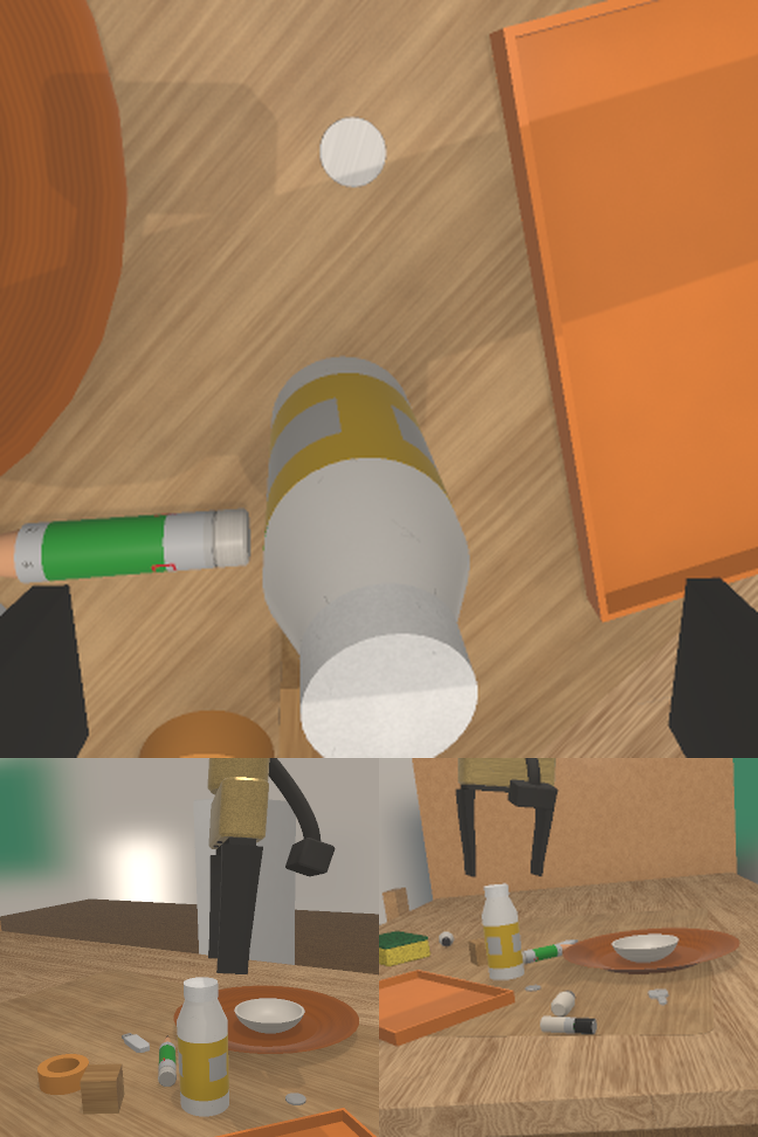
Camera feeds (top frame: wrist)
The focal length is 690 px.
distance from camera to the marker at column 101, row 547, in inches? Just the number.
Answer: 8.3
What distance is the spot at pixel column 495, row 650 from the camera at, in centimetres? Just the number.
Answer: 26.6
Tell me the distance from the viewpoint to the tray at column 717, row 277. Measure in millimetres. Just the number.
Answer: 218
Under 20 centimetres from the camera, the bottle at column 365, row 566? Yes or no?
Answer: Yes.
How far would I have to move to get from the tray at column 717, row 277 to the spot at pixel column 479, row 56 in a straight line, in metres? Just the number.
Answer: 0.103
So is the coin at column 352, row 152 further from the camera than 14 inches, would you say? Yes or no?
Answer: No.
